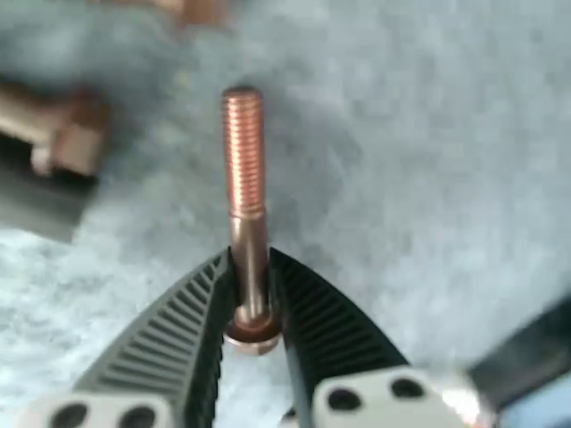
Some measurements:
the point at (397,51) camera distance: 95mm
measured distance the point at (308,251) to the copper bolt at (244,152): 45mm
closest to lens, the point at (252,140) or the point at (308,251): the point at (252,140)
the copper bolt at (244,152) camera depth: 101mm
